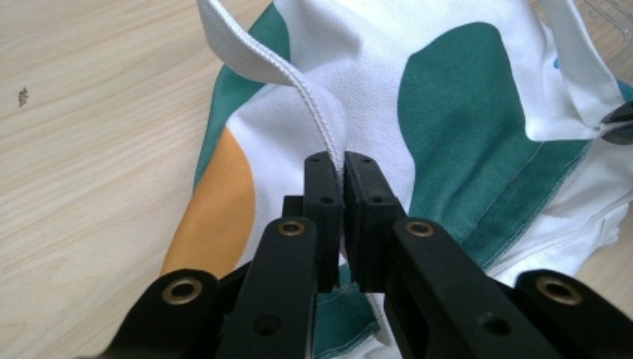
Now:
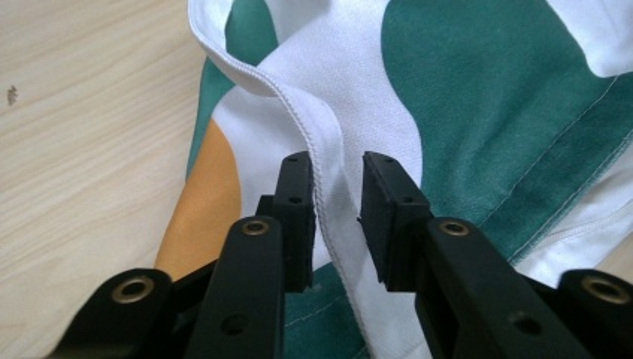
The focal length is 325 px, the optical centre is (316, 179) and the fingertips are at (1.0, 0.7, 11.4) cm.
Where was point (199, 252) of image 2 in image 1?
[209, 253]
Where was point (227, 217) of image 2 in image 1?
[240, 222]
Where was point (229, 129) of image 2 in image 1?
[242, 138]
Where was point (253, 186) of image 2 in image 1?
[266, 194]
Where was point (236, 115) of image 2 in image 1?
[249, 127]
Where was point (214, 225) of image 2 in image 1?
[225, 228]
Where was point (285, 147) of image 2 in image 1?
[294, 160]
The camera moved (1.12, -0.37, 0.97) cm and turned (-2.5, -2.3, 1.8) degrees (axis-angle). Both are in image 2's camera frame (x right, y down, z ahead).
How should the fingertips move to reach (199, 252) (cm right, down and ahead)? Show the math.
In image 1: (209, 253)
Lens distortion: small
Without the rotation = (209, 253) rotated by (2.5, 2.3, -1.8) degrees = (226, 240)
Parallax in x = 226 - 199 = 27 px
Pixels from centre = 226 - 316 = -90 px
Depth = (focal length * move right - pixels from centre * move ahead) / parallax = (325 * 1.12 - (-90) * 0.97) / 27 = (364 - (-87.3)) / 27 = 451.3 / 27 = 16.7 cm
Right of the camera = (x - centre x) * depth / focal length = (199 - 316) * 16.7 / 325 = -6.0 cm
Down from the camera = (y - centre y) * depth / focal length = (252 - 179) * 16.7 / 325 = 3.8 cm
Offset = (right, down, depth) - fingertips = (-6.0, 3.8, 16.7) - (1.0, 0.7, 11.4) = (-7.0, 3.1, 5.3) cm
Between the fingers? no
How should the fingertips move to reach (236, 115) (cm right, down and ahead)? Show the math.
In image 1: (249, 127)
Lens distortion: small
Without the rotation = (249, 127) rotated by (2.5, 2.3, -1.8) degrees = (260, 115)
Parallax in x = 260 - 236 = 24 px
Pixels from centre = 260 - 316 = -56 px
Depth = (focal length * move right - pixels from centre * move ahead) / parallax = (325 * 1.12 - (-56) * 0.97) / 24 = (364 - (-54.32)) / 24 = 418.32 / 24 = 17.4 cm
Right of the camera = (x - centre x) * depth / focal length = (236 - 316) * 17.4 / 325 = -4.3 cm
Down from the camera = (y - centre y) * depth / focal length = (115 - 179) * 17.4 / 325 = -3.4 cm
Offset = (right, down, depth) - fingertips = (-4.3, -3.4, 17.4) - (1.0, 0.7, 11.4) = (-5.3, -4.1, 6.0) cm
Between the fingers? no
